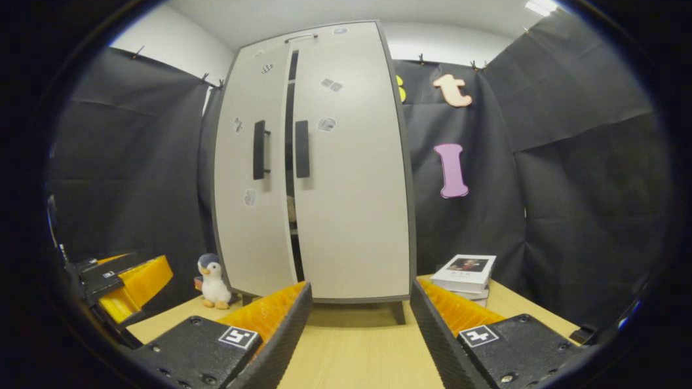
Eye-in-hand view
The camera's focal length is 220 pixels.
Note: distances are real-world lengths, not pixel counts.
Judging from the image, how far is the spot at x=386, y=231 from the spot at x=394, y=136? 23.5 cm
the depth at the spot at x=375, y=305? 59.5 cm
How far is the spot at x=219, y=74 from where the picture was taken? 92.7 cm
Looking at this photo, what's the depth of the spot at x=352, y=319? 52.7 cm
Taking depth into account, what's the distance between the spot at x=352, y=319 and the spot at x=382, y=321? 9.3 cm
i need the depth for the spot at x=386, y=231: 43.7 cm
